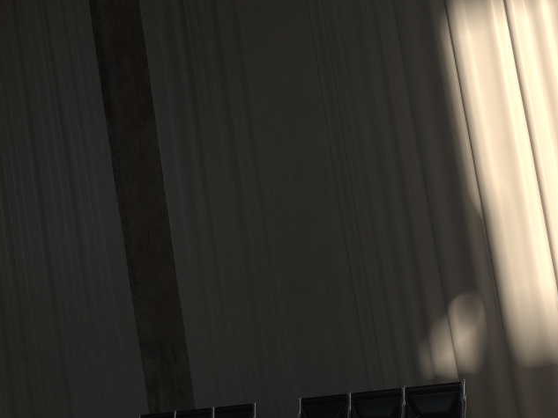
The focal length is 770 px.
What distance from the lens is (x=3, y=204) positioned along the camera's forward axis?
39.5 ft

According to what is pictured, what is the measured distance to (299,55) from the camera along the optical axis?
8.64 m

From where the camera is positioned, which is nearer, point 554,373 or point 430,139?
point 554,373

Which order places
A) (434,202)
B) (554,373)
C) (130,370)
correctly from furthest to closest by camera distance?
(130,370) → (434,202) → (554,373)

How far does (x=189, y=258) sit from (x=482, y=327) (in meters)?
3.91

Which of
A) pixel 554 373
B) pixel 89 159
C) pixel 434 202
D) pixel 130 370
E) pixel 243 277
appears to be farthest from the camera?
pixel 89 159

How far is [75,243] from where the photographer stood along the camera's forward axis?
10977mm

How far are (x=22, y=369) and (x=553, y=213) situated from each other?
27.1ft

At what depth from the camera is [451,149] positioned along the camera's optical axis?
24.3ft

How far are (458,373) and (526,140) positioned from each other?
2288mm

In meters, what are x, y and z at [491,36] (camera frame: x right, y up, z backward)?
(1.98, 1.60, -7.25)

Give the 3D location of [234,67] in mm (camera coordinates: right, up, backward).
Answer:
(-517, 1651, -9293)

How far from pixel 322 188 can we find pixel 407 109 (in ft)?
4.13

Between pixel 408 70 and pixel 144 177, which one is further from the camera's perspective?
pixel 144 177

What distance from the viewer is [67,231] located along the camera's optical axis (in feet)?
36.2

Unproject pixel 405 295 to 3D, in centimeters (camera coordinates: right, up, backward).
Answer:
(127, -87, -767)

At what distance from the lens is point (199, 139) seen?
9.53 m

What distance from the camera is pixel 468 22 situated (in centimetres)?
741

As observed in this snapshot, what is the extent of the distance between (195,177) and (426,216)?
10.6 ft

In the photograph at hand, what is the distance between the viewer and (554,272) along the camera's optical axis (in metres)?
6.79

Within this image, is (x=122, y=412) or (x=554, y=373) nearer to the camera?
(x=554, y=373)

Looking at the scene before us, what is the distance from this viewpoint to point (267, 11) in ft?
29.3

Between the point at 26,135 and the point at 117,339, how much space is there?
3.50 meters
